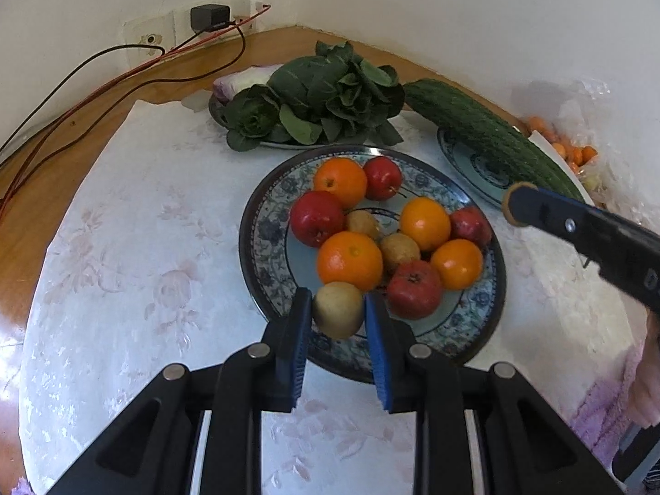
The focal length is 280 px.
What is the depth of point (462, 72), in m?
0.450
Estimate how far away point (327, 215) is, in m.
0.156
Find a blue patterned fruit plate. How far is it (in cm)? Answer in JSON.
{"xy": [264, 242], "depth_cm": 16.1}
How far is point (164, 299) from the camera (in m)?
0.136
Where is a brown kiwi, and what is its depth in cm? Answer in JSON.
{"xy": [339, 310], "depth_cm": 11.1}
